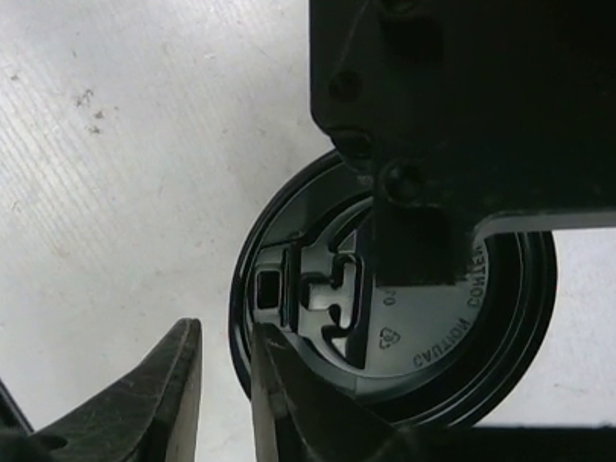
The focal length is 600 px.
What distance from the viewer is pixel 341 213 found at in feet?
0.533

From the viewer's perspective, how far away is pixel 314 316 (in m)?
0.169

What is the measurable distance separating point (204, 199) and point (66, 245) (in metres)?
0.078

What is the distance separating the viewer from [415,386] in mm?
186

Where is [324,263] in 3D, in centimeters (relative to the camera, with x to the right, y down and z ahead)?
(0.4, 0.9, 16.7)

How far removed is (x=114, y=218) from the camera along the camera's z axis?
308 millimetres

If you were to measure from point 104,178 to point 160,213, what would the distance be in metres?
0.034

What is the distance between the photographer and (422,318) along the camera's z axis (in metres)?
0.181

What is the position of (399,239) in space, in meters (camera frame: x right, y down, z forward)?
(0.010, 0.001, 0.068)

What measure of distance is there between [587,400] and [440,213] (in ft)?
1.248

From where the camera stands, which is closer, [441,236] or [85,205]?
[441,236]

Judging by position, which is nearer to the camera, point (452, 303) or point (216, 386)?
point (452, 303)

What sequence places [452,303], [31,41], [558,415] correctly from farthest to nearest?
[558,415], [31,41], [452,303]

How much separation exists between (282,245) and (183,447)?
0.068m

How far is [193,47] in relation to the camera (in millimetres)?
300

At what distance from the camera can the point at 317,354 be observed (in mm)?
172

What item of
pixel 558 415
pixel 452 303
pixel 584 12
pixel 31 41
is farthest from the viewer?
pixel 558 415

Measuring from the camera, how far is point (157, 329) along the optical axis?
0.325 metres

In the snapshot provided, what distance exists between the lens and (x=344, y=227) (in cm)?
16.4

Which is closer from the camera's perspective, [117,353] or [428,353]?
[428,353]

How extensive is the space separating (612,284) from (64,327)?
1.051 feet

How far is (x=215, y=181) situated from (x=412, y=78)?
0.837 feet

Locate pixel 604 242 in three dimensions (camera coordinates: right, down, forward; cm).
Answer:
(17.2, 0.7, 37.0)
